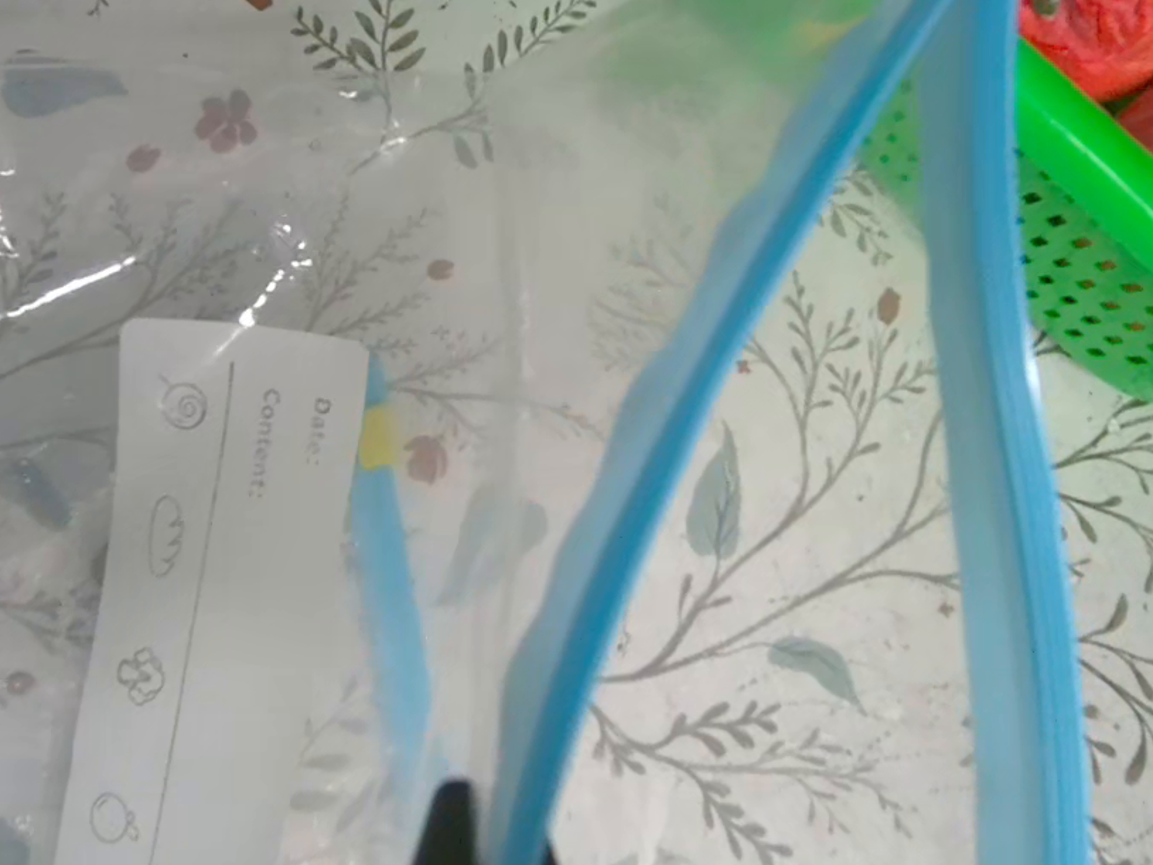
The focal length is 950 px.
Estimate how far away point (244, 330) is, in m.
0.24
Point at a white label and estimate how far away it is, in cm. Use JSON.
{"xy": [234, 397], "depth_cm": 23.8}
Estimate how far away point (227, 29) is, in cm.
26.2
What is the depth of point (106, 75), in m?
0.25
